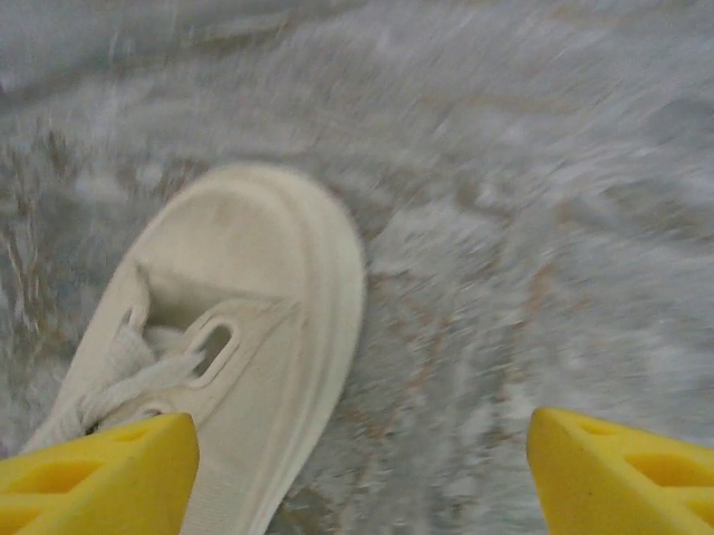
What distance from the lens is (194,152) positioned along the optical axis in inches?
8.65

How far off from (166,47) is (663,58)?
0.243 metres

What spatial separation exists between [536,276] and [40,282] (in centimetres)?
24.1

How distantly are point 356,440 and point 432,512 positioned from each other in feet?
0.120

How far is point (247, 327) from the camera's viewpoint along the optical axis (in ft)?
0.445

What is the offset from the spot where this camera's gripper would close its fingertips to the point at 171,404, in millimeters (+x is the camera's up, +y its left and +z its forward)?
(-6, 58, 39)

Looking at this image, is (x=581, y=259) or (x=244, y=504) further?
(x=581, y=259)

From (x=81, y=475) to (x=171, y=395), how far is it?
0.062m

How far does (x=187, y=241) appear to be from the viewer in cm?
14.7

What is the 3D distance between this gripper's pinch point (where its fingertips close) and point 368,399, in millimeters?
78

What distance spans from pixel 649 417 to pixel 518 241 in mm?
75

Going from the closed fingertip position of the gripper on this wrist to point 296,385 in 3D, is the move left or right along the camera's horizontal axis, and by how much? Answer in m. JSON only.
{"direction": "left", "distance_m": 0.021}

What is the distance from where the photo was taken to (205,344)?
0.137 meters

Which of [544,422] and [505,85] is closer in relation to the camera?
[544,422]

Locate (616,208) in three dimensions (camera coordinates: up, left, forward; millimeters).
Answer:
(22, -97, 163)

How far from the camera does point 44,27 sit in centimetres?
27.3

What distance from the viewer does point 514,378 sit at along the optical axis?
158mm

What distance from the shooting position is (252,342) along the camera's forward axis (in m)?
0.135

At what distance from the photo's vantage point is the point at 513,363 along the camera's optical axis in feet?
0.524

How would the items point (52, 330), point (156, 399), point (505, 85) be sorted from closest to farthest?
point (156, 399)
point (505, 85)
point (52, 330)

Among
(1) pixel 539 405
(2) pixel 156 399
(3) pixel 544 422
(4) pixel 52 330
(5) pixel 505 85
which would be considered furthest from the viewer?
(4) pixel 52 330

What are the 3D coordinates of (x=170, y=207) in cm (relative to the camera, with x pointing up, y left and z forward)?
(2.1, 6.7, 15.5)

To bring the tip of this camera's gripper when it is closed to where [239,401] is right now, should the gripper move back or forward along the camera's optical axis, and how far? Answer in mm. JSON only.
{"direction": "forward", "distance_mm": 40}

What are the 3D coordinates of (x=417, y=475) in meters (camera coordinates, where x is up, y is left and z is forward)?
(-0.076, -0.022, 0.159)

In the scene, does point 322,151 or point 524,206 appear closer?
point 524,206

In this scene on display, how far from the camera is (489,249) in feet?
0.563

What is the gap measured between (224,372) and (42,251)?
0.543ft
